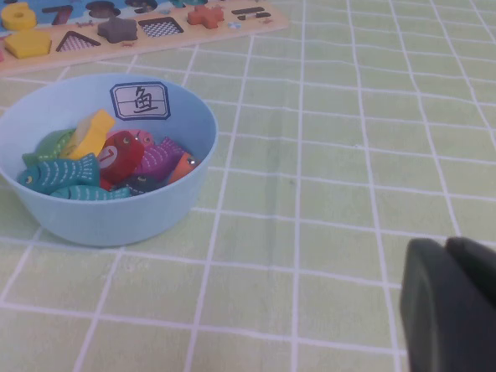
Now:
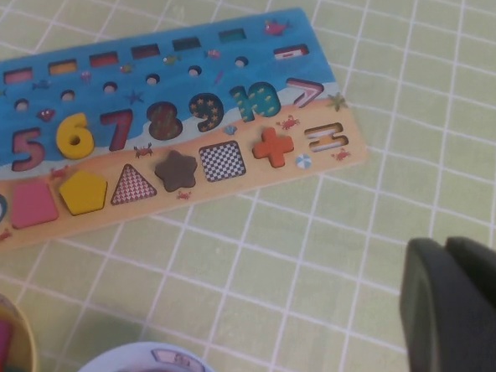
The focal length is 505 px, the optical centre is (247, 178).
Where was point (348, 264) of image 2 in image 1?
[289, 76]
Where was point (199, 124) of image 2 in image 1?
[136, 10]
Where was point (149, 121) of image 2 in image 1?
[89, 10]
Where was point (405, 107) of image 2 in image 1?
[313, 2]
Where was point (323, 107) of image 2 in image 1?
[245, 0]
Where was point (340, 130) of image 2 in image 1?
[262, 10]
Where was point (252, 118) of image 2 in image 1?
[183, 6]
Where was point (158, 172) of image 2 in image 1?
[101, 32]
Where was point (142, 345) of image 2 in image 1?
[101, 84]
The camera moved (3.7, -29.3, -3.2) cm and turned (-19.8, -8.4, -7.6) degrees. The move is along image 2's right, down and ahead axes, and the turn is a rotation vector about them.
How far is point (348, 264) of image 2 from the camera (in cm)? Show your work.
Match in image 1: (289, 76)
Lens distortion: small
Corrected for the turn = (289, 76) rotated by (19.8, 8.4, 7.6) degrees = (406, -120)
Shift in y = -120 - 264 = -384 px
Pixels from centre = -120 - 178 = -298 px
Depth = (focal length · move down - pixels from centre · move ahead) / shift = (505 · (-29.3) - (-298) · (-3.2)) / (-384) = (-14796.5 - 953.6) / (-384) = -15750.1 / (-384) = 41.0 cm
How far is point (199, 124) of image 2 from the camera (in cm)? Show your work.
Match in image 1: (136, 10)
Lens distortion: small
Corrected for the turn = (136, 10) rotated by (19.8, 8.4, 7.6) degrees = (238, -225)
Shift in y = -225 - 124 = -349 px
Pixels from centre = -225 - 178 = -403 px
Depth = (focal length · move down - pixels from centre · move ahead) / shift = (505 · (-29.3) - (-403) · (-3.2)) / (-349) = (-14796.5 - 1289.6) / (-349) = -16086.1 / (-349) = 46.1 cm
